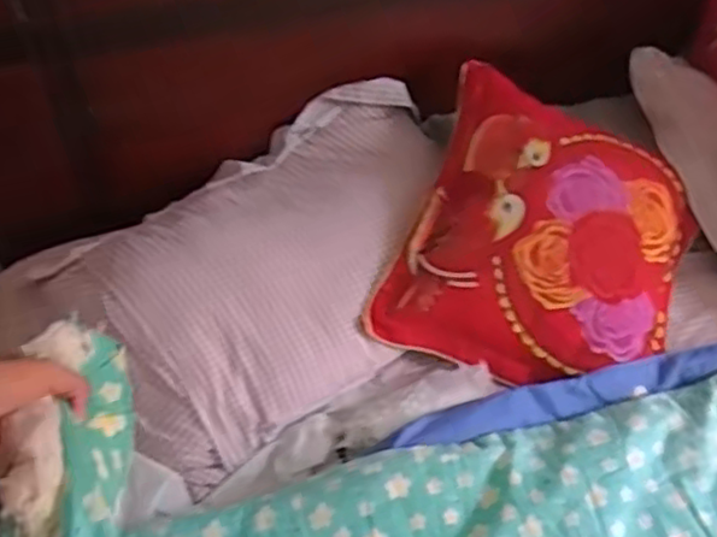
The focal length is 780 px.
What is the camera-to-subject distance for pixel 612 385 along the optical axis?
1.09 m

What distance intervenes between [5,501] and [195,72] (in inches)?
30.94

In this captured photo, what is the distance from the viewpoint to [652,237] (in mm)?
1154

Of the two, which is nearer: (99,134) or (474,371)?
(474,371)

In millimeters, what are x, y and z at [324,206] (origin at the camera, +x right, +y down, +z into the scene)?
(-50, -92, 1157)

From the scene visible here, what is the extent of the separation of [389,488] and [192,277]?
15.45 inches

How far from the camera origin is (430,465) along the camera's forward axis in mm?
960

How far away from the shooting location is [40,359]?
55.8cm

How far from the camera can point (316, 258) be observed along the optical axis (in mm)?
1104

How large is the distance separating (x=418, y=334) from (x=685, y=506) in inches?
15.81

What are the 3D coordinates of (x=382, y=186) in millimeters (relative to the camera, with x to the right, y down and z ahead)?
(37, -125, 1182)

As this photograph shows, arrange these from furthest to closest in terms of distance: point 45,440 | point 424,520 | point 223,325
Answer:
point 223,325 > point 424,520 > point 45,440

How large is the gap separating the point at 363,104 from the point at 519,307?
40.0 cm

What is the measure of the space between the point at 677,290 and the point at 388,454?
56.7cm

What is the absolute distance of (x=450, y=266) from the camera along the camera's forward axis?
3.538ft

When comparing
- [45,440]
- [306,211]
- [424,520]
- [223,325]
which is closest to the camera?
[45,440]

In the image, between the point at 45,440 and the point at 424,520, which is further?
the point at 424,520

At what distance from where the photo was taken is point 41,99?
3.614 ft

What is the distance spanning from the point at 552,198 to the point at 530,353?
219 mm

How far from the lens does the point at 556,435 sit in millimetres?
1020

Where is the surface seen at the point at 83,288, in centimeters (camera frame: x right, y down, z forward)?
(-37.8, 2.7, 107.4)

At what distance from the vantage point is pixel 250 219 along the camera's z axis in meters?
1.14
